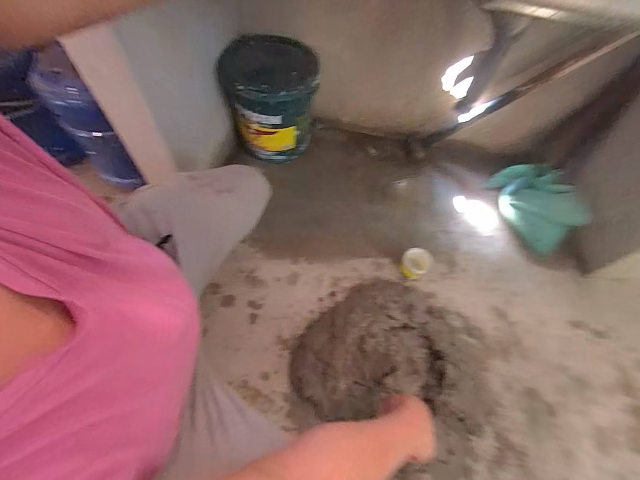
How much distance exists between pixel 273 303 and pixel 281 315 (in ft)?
0.148

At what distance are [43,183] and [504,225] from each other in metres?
1.214

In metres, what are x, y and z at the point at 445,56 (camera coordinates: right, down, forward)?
(0.418, -0.609, 0.965)

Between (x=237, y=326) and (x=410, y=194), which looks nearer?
(x=237, y=326)

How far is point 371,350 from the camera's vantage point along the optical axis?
0.731 m

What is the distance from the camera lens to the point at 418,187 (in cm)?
114.8

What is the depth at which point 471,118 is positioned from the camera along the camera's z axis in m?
1.075

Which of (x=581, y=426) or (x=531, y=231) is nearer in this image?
(x=581, y=426)

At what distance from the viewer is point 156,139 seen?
0.781 meters

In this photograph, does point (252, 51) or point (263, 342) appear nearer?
point (263, 342)

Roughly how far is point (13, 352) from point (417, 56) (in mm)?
1205

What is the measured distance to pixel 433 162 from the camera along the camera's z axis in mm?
1216

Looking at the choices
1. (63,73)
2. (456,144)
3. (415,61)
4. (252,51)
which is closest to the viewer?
(63,73)

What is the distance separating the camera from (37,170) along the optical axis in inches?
8.23

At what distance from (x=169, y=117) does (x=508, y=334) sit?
3.651ft

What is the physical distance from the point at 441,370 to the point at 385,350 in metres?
0.150

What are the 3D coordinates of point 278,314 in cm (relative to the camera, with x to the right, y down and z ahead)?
(-11.9, 21.5, 83.4)

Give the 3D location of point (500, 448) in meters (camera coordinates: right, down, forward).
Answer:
(0.435, 0.503, 0.701)

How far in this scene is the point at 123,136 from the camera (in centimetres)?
78.0

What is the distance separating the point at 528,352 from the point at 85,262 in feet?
3.331

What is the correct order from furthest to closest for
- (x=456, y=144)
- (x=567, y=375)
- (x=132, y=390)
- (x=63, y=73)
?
1. (x=456, y=144)
2. (x=567, y=375)
3. (x=63, y=73)
4. (x=132, y=390)

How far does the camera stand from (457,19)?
0.808 metres

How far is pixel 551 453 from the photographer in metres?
0.705
